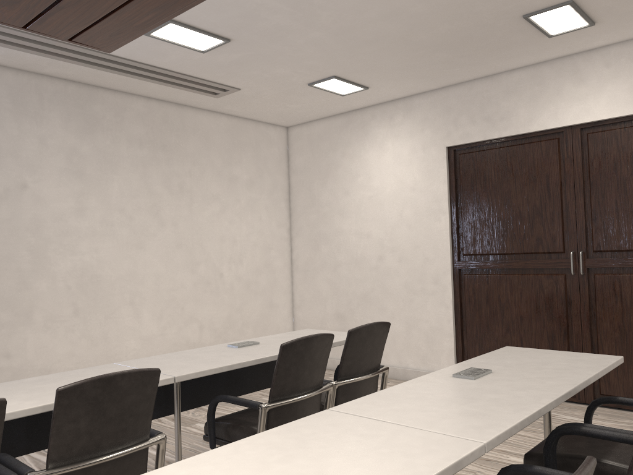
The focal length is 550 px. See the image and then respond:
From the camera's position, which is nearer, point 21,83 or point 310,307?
point 21,83

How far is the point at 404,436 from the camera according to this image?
1578 mm

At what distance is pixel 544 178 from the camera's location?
4.79 metres

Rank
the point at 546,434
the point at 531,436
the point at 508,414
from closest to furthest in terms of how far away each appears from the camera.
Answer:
1. the point at 508,414
2. the point at 546,434
3. the point at 531,436

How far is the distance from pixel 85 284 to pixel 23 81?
1772mm

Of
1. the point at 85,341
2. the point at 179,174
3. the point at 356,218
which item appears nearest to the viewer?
the point at 85,341

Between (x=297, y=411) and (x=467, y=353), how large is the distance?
305 centimetres

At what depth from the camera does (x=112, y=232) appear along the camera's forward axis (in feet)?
16.6

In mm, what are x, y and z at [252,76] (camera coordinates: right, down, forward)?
(-570, -1436, 4882)

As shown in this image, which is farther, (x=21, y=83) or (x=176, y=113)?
(x=176, y=113)

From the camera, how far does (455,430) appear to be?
1.62 meters

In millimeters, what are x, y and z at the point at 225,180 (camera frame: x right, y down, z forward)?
(-1010, -636, 6075)

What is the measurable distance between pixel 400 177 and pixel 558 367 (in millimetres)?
3516

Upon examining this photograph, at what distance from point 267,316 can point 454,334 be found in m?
2.22

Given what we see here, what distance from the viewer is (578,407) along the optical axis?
4.49 m

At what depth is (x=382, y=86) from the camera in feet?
17.4

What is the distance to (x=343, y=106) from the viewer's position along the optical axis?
5.98 metres

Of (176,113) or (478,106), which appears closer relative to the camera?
(478,106)

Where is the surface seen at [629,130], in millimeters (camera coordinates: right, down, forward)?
(2487, -849, 4354)

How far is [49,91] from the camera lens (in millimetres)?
4695

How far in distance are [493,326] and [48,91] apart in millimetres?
4474

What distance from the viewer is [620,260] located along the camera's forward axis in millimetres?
4384

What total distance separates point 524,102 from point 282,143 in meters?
2.96
